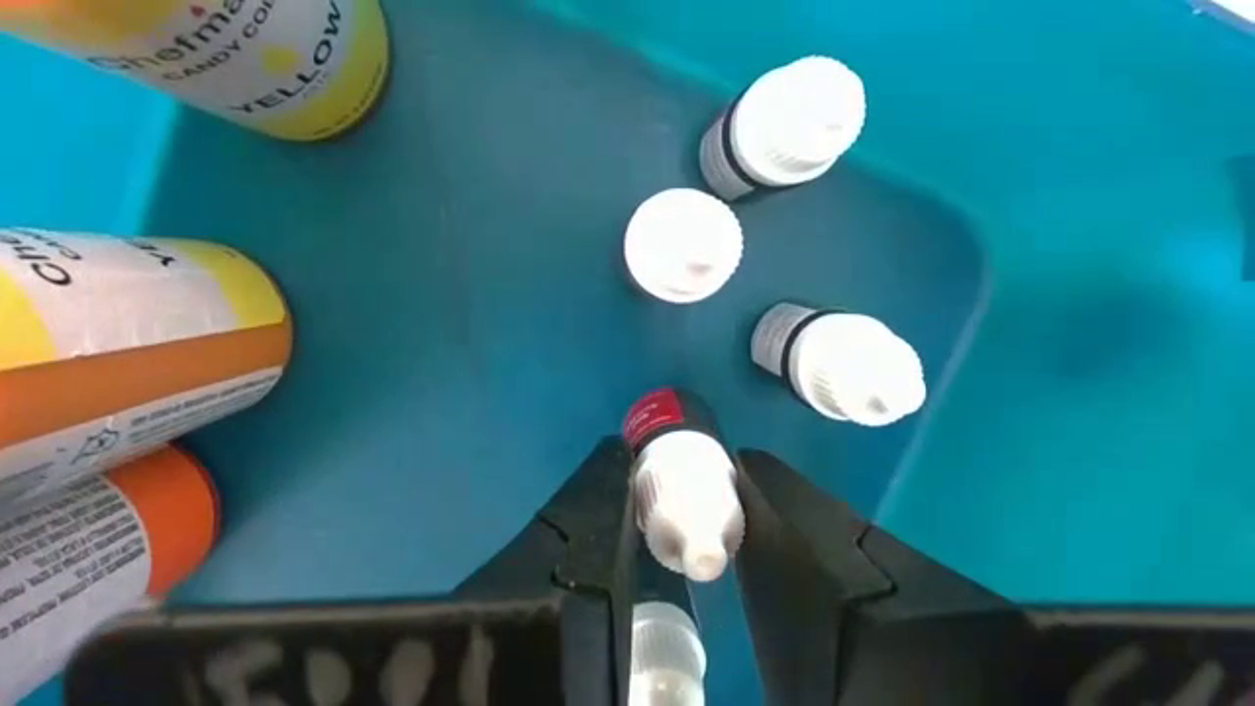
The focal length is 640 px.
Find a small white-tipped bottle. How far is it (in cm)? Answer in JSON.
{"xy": [787, 128], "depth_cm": 9.1}
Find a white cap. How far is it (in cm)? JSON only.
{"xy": [681, 242], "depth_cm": 9.2}
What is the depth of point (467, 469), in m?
0.136
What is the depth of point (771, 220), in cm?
13.3
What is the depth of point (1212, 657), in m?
0.037
